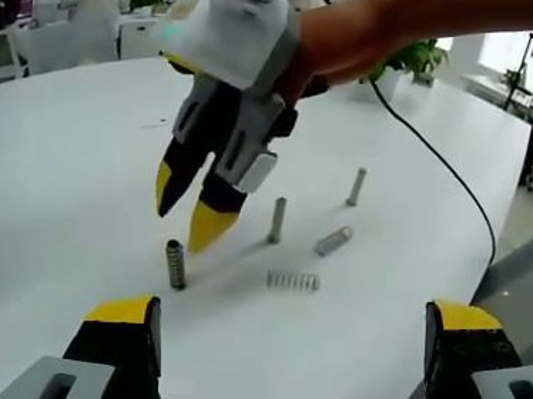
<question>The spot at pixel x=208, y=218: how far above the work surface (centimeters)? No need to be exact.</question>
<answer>It's 10 centimeters up.</answer>
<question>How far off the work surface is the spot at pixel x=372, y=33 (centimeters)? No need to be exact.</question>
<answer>It's 24 centimeters up.</answer>
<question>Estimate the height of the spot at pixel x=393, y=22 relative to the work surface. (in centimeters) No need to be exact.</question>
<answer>It's 25 centimeters up.</answer>
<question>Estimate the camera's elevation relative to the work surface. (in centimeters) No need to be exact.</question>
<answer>The camera is at 24 centimeters.</answer>
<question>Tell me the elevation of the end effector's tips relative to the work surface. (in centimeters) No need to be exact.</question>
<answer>The tips are 14 centimeters up.</answer>
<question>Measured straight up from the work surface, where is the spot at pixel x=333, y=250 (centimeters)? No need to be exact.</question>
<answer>Its height is 0 centimeters.</answer>
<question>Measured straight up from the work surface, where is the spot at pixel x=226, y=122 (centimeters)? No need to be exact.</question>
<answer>Its height is 15 centimeters.</answer>
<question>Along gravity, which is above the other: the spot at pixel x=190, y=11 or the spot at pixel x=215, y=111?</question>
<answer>It's the spot at pixel x=190, y=11.</answer>
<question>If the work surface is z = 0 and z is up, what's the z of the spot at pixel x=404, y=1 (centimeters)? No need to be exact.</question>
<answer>It's 27 centimeters up.</answer>
